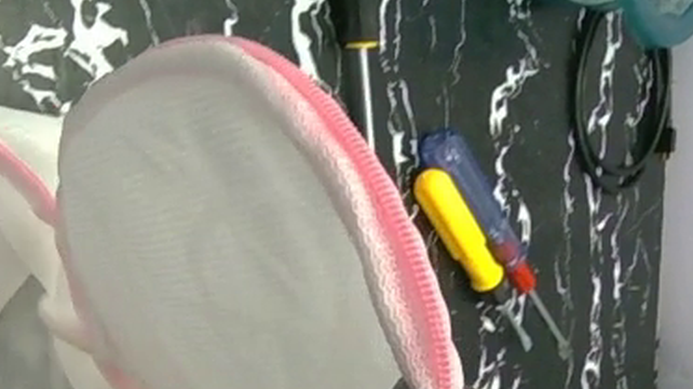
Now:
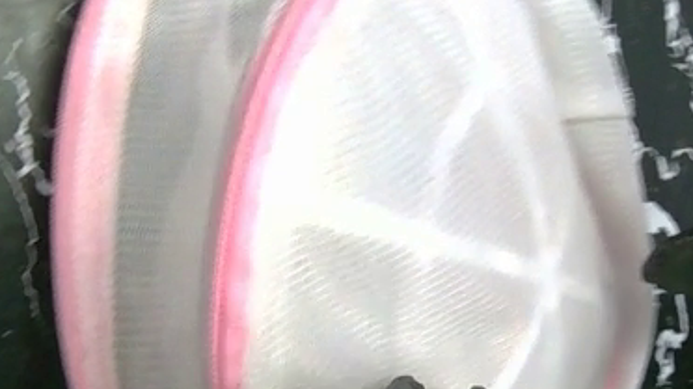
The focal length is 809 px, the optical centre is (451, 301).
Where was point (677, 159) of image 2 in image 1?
hidden
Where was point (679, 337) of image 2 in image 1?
out of view
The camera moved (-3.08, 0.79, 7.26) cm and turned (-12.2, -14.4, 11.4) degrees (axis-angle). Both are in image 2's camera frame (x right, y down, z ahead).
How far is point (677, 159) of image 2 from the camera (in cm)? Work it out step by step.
Match in image 1: hidden, so can't triangulate
Depth ~ 33.2 cm
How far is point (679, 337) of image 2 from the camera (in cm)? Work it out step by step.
Match in image 1: out of view, so can't triangulate
Depth ~ 34.7 cm
